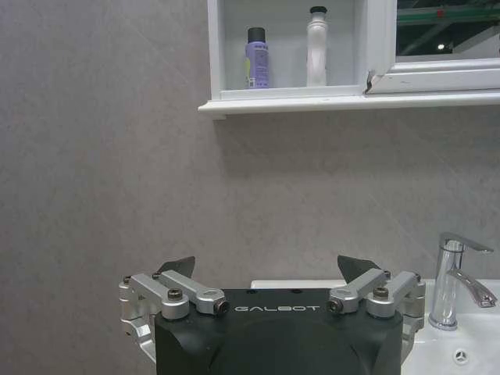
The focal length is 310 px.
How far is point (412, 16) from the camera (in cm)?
53.7
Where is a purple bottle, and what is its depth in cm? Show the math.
Position in the image: (258, 59)
Opposite edges: (255, 27), (259, 88)
Size in the image = sqrt((259 - 255)**2 + (88 - 27)**2) = 61 px
True size ~ 11.2 cm
Depth = focal length * true size / size in the image = 310 * 11.2 / 61 = 56.9 cm
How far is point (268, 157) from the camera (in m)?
0.652
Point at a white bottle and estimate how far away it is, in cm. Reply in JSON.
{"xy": [316, 48], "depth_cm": 54.6}
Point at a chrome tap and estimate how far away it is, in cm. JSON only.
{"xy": [454, 276], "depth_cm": 55.9}
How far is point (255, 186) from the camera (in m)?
0.663
